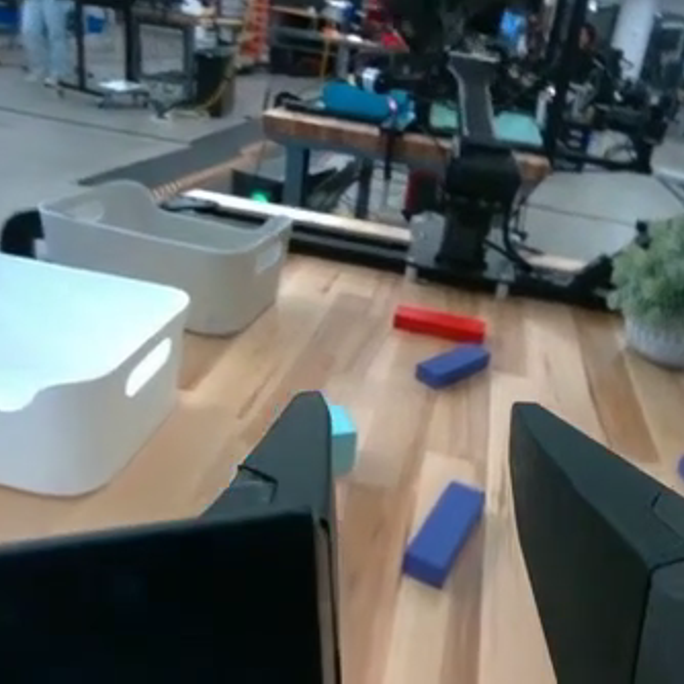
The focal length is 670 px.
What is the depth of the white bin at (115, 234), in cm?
56.7
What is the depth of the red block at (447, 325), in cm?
65.5
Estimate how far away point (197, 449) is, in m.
0.436
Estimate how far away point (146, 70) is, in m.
4.875
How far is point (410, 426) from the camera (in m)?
0.498
